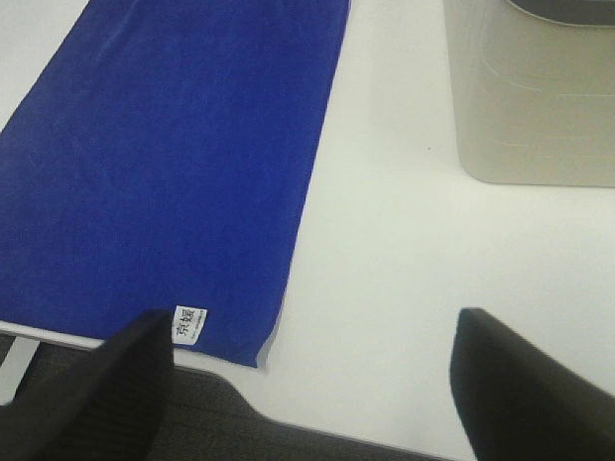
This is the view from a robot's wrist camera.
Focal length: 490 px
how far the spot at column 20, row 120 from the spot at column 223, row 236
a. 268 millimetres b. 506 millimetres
a. 268 millimetres
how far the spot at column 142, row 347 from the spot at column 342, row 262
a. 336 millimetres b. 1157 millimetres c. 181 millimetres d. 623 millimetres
a. 336 millimetres
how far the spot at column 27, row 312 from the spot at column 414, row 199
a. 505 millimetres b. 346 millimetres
b. 346 millimetres
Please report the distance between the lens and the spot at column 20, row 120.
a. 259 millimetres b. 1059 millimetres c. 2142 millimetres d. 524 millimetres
d. 524 millimetres
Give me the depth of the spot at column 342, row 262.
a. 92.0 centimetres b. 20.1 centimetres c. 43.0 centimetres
c. 43.0 centimetres
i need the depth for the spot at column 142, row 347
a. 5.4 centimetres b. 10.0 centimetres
b. 10.0 centimetres
